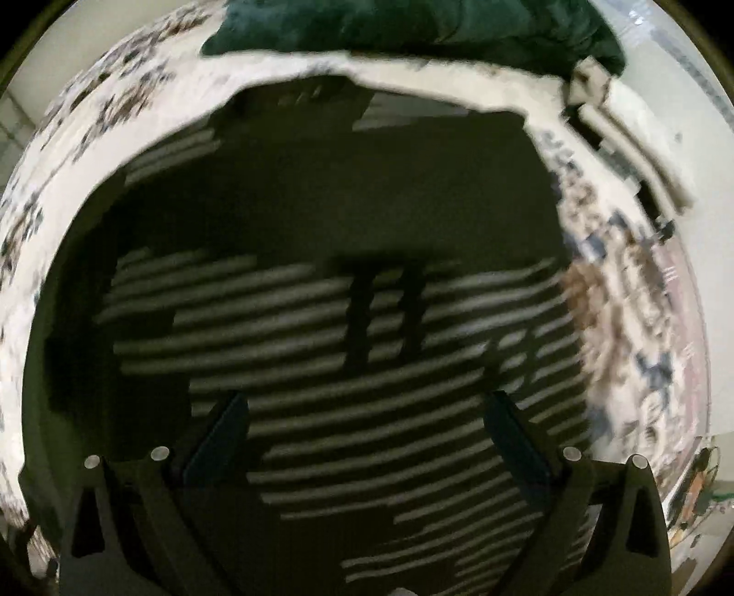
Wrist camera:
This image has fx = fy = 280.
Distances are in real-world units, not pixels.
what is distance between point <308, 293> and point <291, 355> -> 38 mm
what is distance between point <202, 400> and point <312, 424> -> 68 mm
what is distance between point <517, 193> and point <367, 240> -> 143 mm
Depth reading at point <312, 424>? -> 145 mm
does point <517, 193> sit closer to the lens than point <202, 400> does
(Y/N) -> N
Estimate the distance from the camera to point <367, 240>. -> 178 mm
